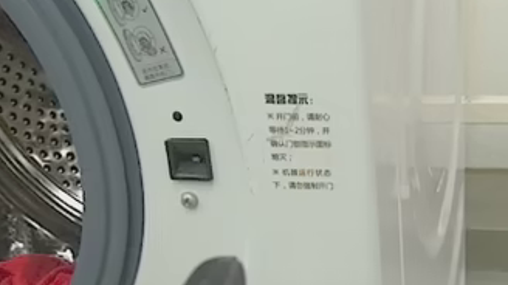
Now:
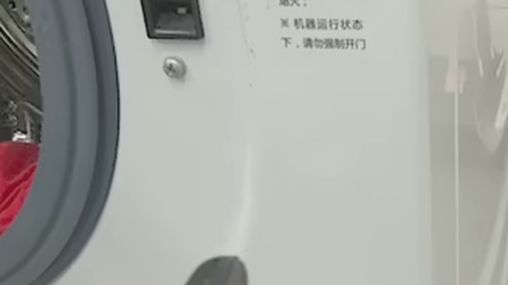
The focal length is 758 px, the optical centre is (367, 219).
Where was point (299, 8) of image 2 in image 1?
[286, 162]
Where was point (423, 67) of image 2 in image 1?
[374, 201]
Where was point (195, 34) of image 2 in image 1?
[207, 177]
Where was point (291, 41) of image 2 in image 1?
[280, 184]
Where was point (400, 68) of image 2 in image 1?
[358, 203]
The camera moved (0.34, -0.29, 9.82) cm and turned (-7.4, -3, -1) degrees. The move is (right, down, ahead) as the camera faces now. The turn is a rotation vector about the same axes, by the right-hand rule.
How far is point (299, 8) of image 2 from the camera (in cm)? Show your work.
In image 1: (286, 162)
Lens distortion: small
Without the rotation = (286, 162) rotated by (7.4, 3, 1) degrees = (327, 61)
Disparity in y = 61 - 8 = 53 px
Pixels from centre = 61 - 219 = -158 px
Depth = (focal length * move down - pixels from centre * move ahead) / disparity = (758 * (-0.29) - (-158) * 9.82) / 53 = (-219.82 - (-1551.56)) / 53 = 1331.74 / 53 = 25.1 cm
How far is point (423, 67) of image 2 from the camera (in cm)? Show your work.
In image 1: (374, 201)
Lens distortion: small
Without the rotation = (374, 201) rotated by (7.4, 3, 1) degrees = (415, 103)
Disparity in y = 103 - 67 = 36 px
Pixels from centre = 103 - 219 = -116 px
Depth = (focal length * move down - pixels from centre * move ahead) / disparity = (758 * (-0.29) - (-116) * 9.82) / 36 = (-219.82 - (-1139.12)) / 36 = 919.3 / 36 = 25.5 cm
